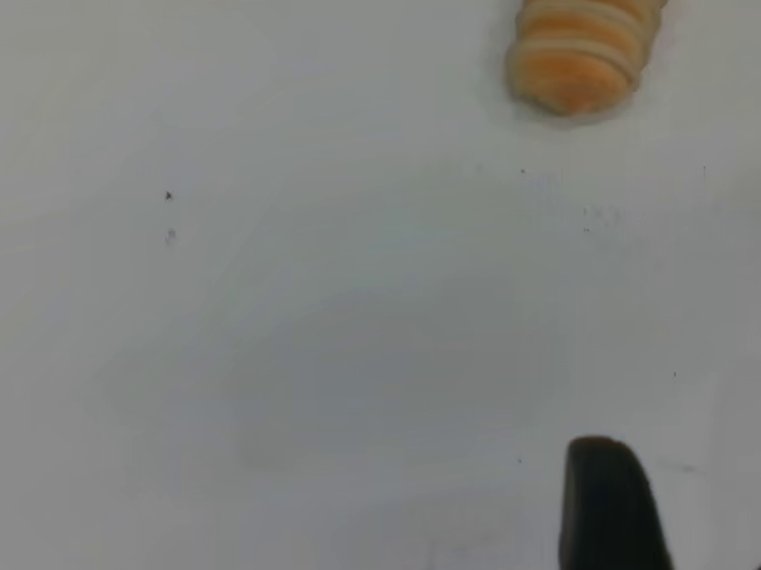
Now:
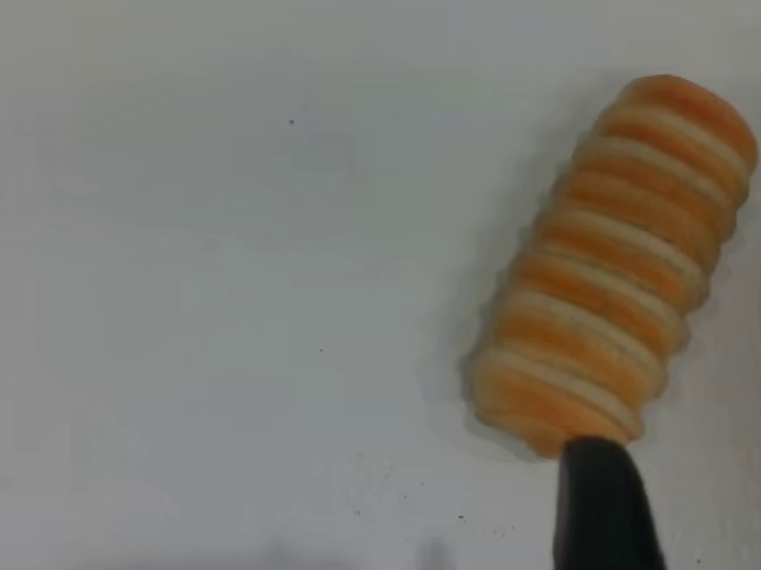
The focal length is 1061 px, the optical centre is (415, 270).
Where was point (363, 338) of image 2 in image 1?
[439, 77]
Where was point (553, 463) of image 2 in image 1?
[582, 126]
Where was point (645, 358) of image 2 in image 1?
[627, 25]
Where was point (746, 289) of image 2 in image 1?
[703, 5]
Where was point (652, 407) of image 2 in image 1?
[647, 85]
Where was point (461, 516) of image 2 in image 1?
[524, 167]
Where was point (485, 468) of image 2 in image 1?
[536, 138]
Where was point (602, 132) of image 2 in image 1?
out of view
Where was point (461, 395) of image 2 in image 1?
[512, 100]
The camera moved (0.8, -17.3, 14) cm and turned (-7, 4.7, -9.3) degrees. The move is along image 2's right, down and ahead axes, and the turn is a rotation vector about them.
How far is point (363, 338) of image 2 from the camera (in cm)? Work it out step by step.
Match in image 1: (439, 77)
Lens distortion: small
Corrected for the turn = (439, 77) rotated by (7, -4.7, 9.3) degrees = (394, -61)
Disparity in y = -61 - 338 = -399 px
Pixels from centre = -61 - 270 = -331 px
Depth = (focal length × move down - pixels from centre × move ahead) / disparity = (1061 × (-17.3) - (-331) × 14) / (-399) = (-18355.3 - (-4634)) / (-399) = -13721.3 / (-399) = 34.4 cm
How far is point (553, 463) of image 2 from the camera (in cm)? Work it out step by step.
Match in image 1: (582, 126)
Lens distortion: small
Corrected for the turn = (582, 126) rotated by (7, -4.7, 9.3) degrees = (529, 16)
Disparity in y = 16 - 463 = -447 px
Pixels from centre = 16 - 270 = -254 px
Depth = (focal length × move down - pixels from centre × move ahead) / disparity = (1061 × (-17.3) - (-254) × 14) / (-447) = (-18355.3 - (-3556)) / (-447) = -14799.3 / (-447) = 33.1 cm
